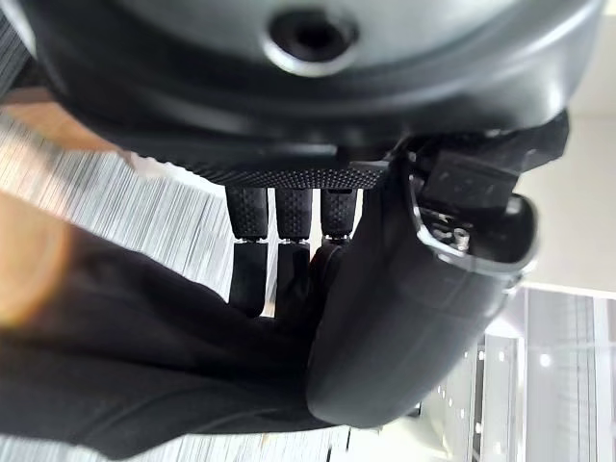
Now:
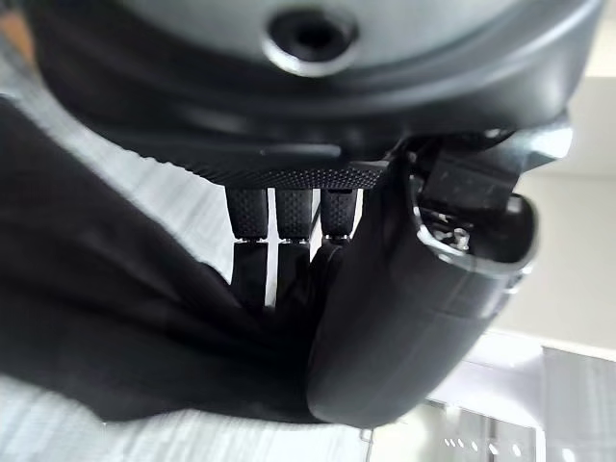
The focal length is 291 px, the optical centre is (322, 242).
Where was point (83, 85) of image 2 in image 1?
on the gripper
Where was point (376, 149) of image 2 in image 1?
on the gripper
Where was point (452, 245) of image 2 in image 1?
on the gripper
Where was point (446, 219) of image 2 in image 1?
on the gripper
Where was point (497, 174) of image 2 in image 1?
on the gripper
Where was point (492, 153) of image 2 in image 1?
on the gripper
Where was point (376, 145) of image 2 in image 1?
on the gripper
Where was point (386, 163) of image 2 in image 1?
on the gripper
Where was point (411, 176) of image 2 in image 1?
on the gripper
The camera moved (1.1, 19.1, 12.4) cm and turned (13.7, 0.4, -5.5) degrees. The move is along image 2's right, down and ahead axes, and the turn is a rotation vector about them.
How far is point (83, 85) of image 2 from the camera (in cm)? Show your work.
In image 1: it moves with the camera, so can't triangulate
Depth ≈ 4.9 cm
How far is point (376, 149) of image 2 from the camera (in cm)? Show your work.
In image 1: it moves with the camera, so can't triangulate
Depth ≈ 6.5 cm
